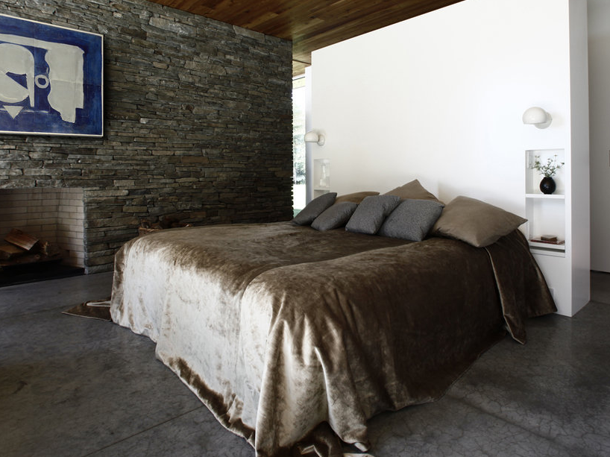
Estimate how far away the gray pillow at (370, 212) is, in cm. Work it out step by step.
Edge pixels: (345, 229), (400, 198)
Real size: about 47.4 cm
Size in the image = sqrt((400 - 345)^2 + (229 - 198)^2) = 63 px
Focal length: about 430 px
Distance from the camera = focal length * real size / size in the image = 430 * 47.4 / 63 = 323.5 cm
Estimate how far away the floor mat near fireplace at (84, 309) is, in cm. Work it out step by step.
Edge pixels: (63, 313), (110, 313)
Real size: about 34.8 cm
Size in the image = 110 - 63 = 47 px
Distance from the camera = focal length * real size / size in the image = 430 * 34.8 / 47 = 318.4 cm
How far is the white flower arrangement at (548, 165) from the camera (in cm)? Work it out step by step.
Edge pixels: (536, 157), (556, 173)
Real size: about 19.6 cm
Size in the image = sqrt((556 - 536)^2 + (173 - 157)^2) = 26 px
Distance from the camera = focal length * real size / size in the image = 430 * 19.6 / 26 = 324.2 cm
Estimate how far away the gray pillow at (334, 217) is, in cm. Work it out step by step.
Edge pixels: (318, 230), (355, 202)
Real size: about 36.6 cm
Size in the image = sqrt((355 - 318)^2 + (230 - 202)^2) = 46 px
Distance from the camera = focal length * real size / size in the image = 430 * 36.6 / 46 = 342.1 cm
